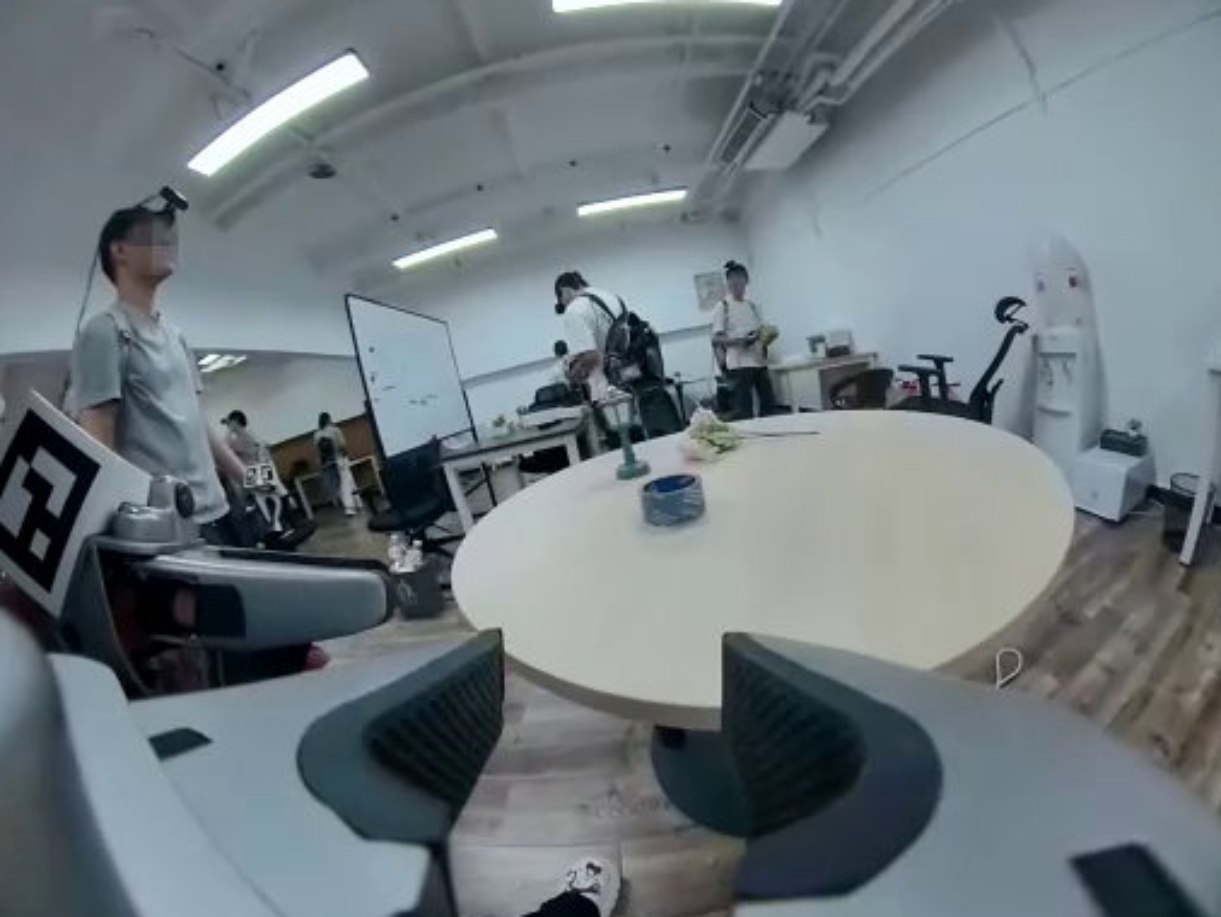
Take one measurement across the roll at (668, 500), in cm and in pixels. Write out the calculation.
Real size: about 8.6 cm
Opposite edges: (640, 500), (703, 500)
Size in the image = 703 - 640 = 63 px
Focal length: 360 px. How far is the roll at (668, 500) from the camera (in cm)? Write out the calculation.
Distance from the camera = focal length * real size / size in the image = 360 * 8.6 / 63 = 49.1 cm
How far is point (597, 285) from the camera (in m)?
4.973
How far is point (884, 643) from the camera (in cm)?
19.9
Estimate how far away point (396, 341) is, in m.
2.080
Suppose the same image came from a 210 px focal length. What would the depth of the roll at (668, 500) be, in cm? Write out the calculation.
Distance from the camera = focal length * real size / size in the image = 210 * 8.6 / 63 = 28.7 cm
